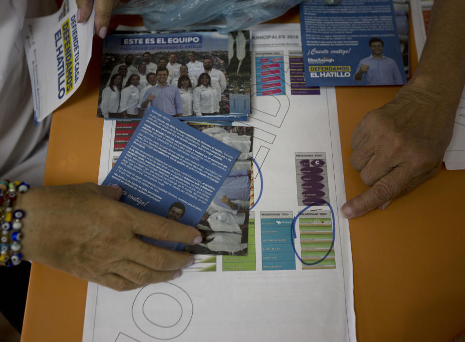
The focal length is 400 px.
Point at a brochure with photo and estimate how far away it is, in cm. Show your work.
Pixel: (177, 75)
Endpoints: (101, 77), (249, 74)
Size in pixels = √((249 − 101)² + (77 − 74)²) = 148 px
Real size ≈ 20.3 cm
Depth = focal length × real size ÷ size in pixels = 400 × 20.3 ÷ 148 = 54.9 cm
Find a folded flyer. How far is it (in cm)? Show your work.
Pixel: (171, 170)
Endpoints: (121, 153), (219, 187)
Size in pixels = √((219 − 121)² + (187 − 153)²) = 104 px
Real size ≈ 13.3 cm
Depth = focal length × real size ÷ size in pixels = 400 × 13.3 ÷ 104 = 51.2 cm
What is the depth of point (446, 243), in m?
0.499
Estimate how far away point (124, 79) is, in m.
0.543
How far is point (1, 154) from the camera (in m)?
0.539
